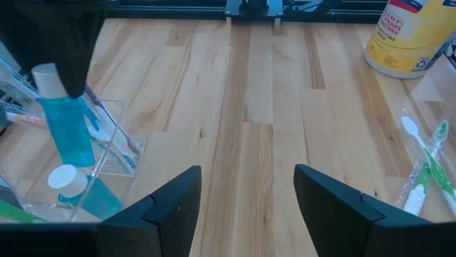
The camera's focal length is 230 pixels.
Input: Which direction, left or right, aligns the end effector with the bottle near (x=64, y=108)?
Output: Left!
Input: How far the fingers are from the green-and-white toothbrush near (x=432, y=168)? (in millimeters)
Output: 292 mm away.
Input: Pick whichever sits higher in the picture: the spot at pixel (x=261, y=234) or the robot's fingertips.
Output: In the picture, the robot's fingertips appear higher than the spot at pixel (x=261, y=234).
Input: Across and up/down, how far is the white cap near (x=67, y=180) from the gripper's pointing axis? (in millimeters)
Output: It's 146 mm left and 50 mm down.
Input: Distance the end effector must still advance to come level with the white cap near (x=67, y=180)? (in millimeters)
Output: Around 69 mm forward.
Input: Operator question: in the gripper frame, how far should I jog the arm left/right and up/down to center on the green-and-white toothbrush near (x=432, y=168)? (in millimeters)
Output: Move 237 mm right and 83 mm down.
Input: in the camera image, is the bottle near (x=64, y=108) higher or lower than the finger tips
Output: The bottle near (x=64, y=108) is higher in the camera image.
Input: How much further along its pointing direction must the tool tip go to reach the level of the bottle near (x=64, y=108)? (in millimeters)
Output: Estimated 78 mm.
